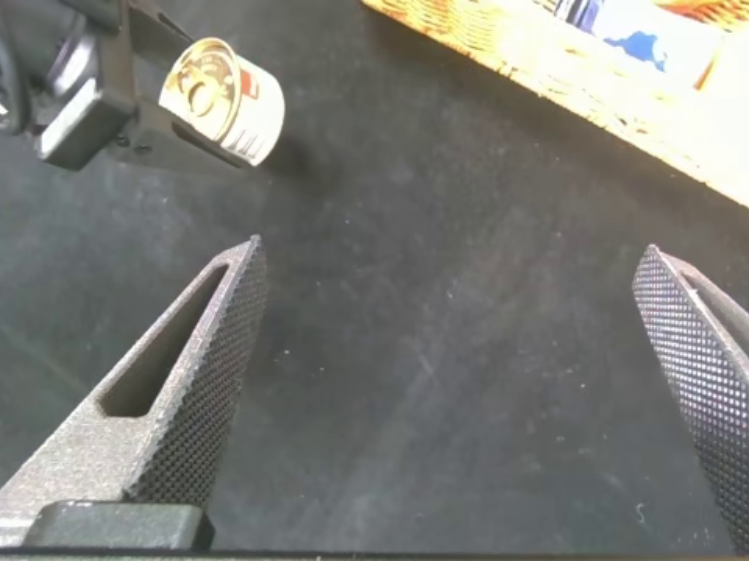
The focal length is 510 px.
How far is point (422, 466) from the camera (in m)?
0.300
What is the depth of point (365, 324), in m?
0.313
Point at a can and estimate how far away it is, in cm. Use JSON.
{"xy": [220, 92], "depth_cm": 26.5}
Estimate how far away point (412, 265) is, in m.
0.316
